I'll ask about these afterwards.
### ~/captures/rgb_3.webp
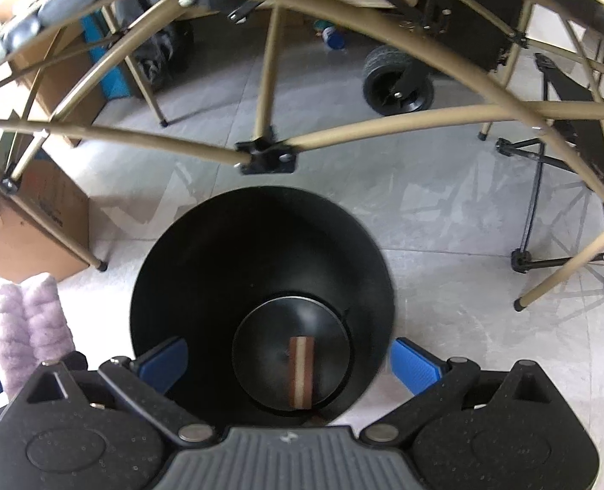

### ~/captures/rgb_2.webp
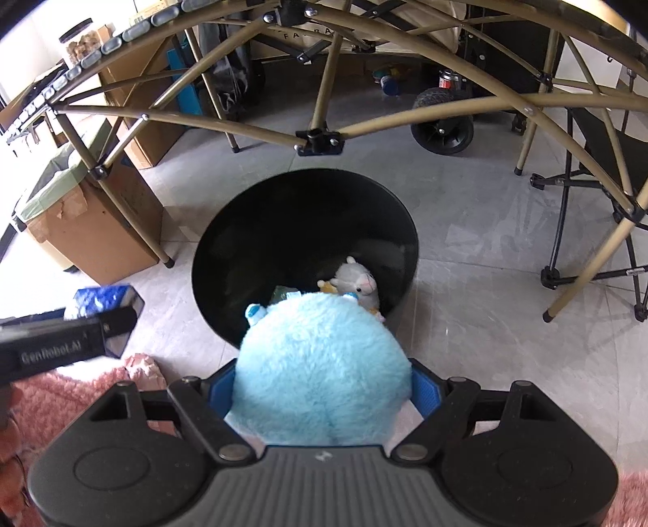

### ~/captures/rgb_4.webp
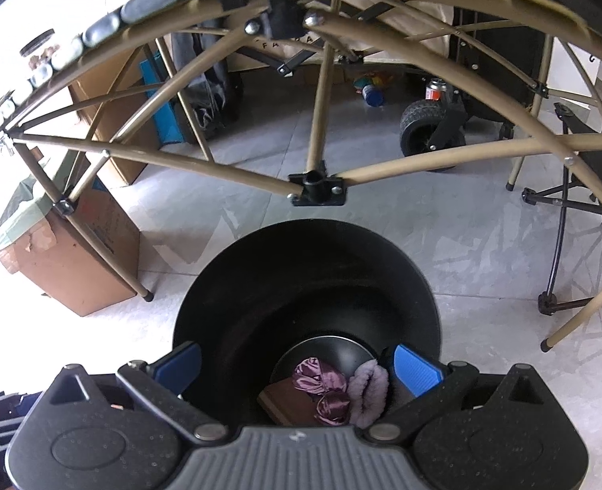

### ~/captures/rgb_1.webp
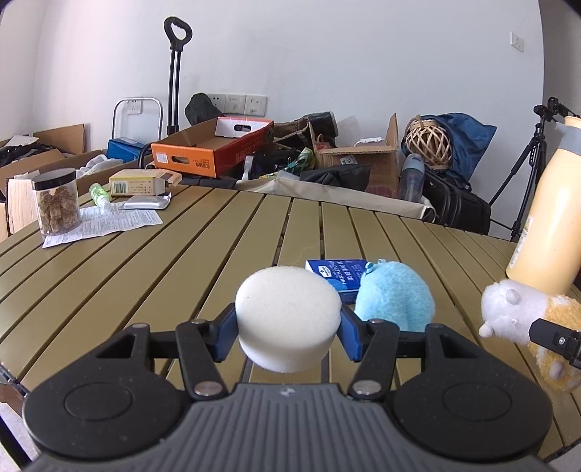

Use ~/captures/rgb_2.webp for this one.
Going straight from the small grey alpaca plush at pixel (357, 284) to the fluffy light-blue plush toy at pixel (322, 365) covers 31.8 cm.
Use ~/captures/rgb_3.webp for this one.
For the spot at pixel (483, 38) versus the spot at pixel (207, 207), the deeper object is the spot at pixel (483, 38).
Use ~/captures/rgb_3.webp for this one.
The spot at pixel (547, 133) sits 16.2 cm from the camera.
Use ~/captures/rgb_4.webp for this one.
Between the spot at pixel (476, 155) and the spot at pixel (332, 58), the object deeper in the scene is the spot at pixel (332, 58).
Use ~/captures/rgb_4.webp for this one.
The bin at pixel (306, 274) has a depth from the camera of 34.1 cm.
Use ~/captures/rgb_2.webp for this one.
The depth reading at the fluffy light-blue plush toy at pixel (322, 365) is 10.8 cm.
